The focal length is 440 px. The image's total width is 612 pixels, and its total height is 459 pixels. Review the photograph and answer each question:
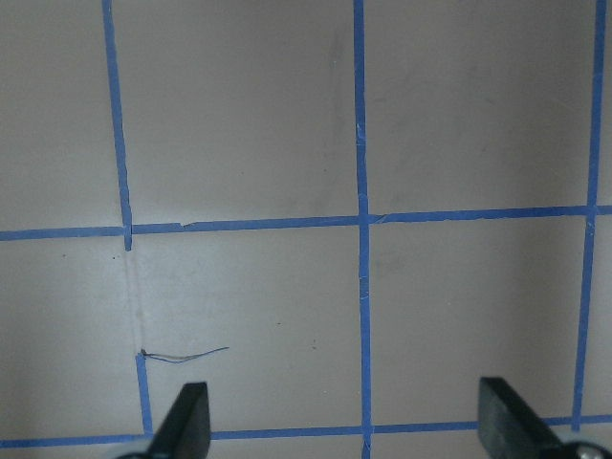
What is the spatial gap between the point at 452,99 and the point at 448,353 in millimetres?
269

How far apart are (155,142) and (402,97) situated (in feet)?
0.824

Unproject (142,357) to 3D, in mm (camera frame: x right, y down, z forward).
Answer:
(-181, 140, 487)

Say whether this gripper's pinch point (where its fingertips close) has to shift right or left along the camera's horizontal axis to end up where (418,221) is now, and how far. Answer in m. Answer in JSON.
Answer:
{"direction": "right", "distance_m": 0.103}

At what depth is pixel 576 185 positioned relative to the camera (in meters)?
0.458

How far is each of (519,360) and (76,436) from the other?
0.505 meters

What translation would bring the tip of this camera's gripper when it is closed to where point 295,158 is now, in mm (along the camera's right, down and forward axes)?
(-25, -130, 292)

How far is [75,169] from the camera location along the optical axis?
0.453 m

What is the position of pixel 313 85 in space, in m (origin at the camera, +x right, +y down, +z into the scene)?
(0.005, -0.143, 0.440)

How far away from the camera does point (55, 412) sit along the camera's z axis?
498 mm

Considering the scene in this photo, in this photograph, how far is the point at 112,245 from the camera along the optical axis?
46.6 centimetres

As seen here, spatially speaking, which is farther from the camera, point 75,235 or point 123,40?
point 75,235

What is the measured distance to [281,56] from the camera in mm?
436

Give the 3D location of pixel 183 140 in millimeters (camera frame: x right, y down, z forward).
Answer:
(-126, -90, 449)

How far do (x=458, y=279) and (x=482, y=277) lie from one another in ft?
0.084

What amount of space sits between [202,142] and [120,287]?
0.586ft

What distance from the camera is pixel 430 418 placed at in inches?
19.71

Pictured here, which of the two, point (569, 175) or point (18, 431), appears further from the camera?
point (18, 431)

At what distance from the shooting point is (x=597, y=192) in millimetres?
459

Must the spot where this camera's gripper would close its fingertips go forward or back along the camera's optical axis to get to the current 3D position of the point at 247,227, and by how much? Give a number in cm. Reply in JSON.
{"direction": "forward", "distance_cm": 30.3}

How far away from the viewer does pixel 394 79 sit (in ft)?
1.442

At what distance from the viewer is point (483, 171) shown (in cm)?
45.5

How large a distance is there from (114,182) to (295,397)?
0.989ft

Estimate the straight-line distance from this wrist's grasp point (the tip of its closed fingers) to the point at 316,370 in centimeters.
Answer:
34.4
